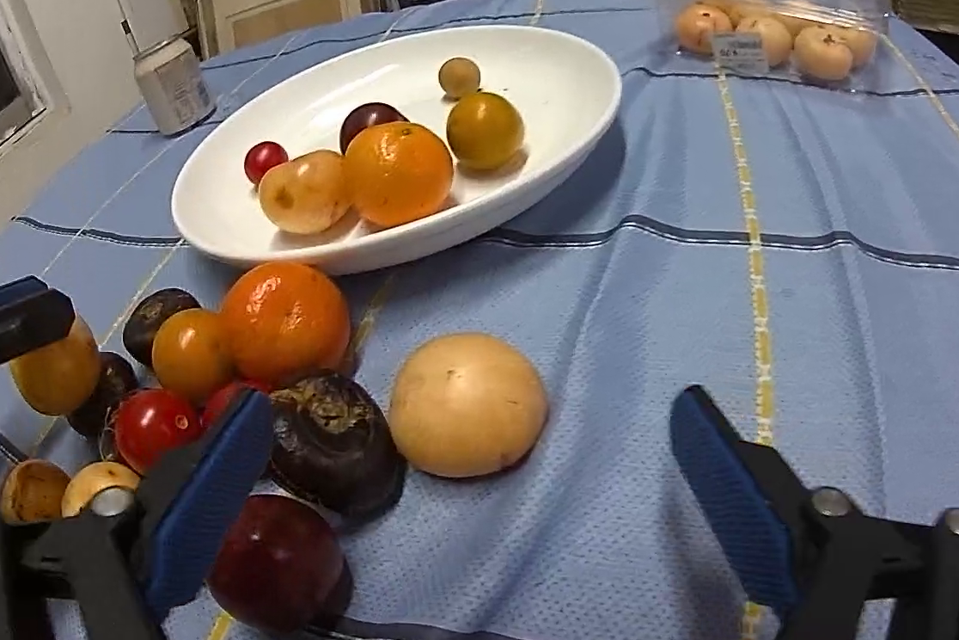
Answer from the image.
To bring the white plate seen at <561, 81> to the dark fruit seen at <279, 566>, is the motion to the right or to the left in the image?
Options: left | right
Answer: left
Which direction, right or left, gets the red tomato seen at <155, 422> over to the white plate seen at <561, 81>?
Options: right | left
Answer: right
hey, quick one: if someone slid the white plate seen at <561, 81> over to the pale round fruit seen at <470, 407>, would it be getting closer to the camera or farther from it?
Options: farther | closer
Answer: closer
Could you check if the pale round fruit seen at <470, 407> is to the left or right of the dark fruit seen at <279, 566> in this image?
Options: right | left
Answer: right
